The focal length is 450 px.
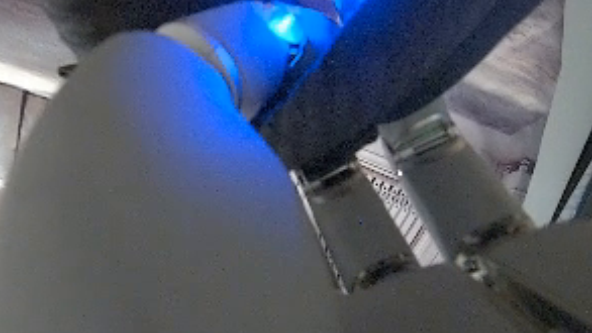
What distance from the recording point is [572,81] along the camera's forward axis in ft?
5.887

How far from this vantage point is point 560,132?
183.6 centimetres

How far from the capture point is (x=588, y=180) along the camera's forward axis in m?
1.807

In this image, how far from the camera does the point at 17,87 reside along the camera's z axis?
0.575 m

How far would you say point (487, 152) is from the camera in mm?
744

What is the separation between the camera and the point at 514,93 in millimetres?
744

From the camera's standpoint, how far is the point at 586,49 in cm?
177.3

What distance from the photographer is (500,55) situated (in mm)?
715
